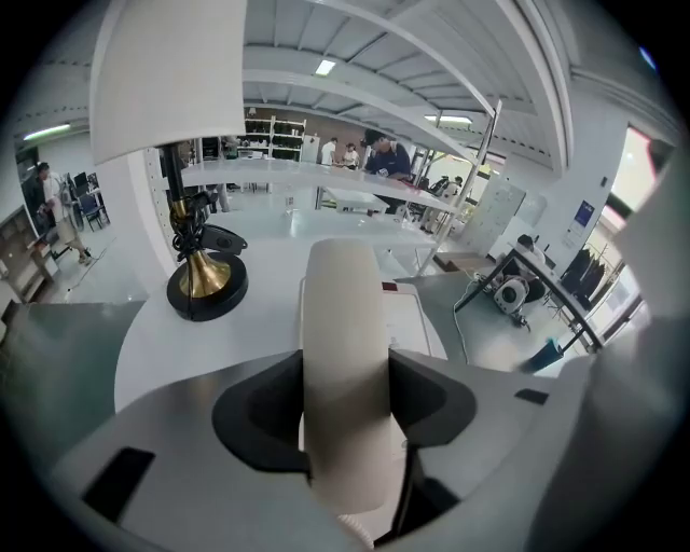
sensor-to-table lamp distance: 188 mm
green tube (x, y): green tube not found
